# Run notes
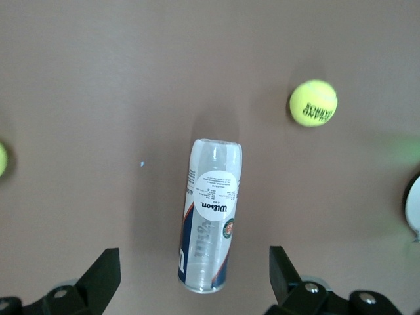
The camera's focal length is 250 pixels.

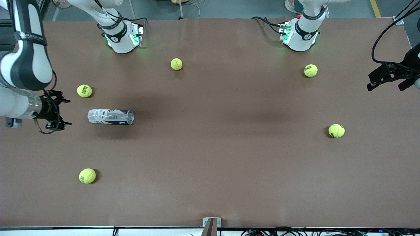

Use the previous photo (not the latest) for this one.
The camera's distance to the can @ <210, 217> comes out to 34.3 centimeters.
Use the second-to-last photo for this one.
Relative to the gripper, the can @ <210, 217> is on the right.
